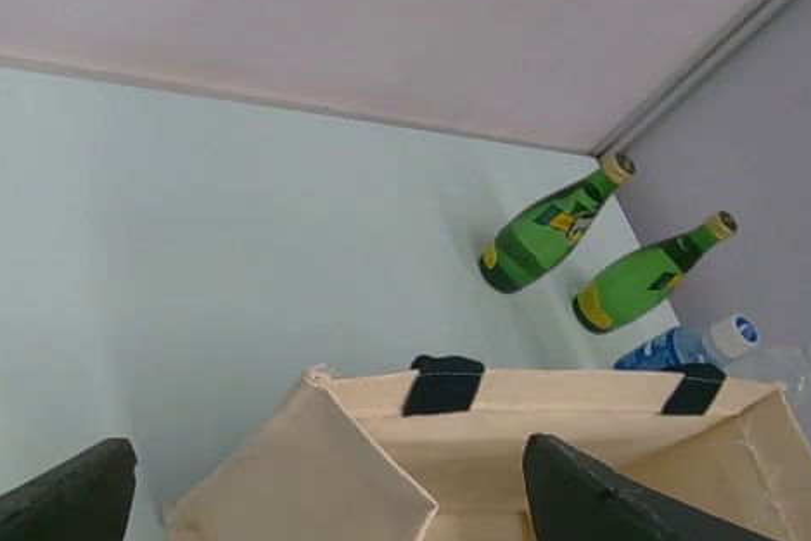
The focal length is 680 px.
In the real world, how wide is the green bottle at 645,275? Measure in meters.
around 0.059 meters
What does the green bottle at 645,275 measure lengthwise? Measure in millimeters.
around 188 millimeters
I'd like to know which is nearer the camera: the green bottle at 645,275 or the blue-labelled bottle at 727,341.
the blue-labelled bottle
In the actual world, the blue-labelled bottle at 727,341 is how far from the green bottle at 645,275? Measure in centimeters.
around 17.2 centimeters
